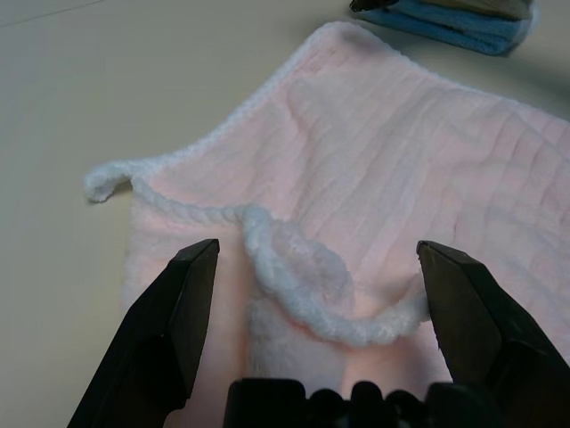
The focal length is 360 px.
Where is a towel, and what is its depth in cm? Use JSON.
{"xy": [476, 31], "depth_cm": 33.4}
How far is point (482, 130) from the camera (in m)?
0.25
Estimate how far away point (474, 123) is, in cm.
25.4
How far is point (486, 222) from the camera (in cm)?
19.3
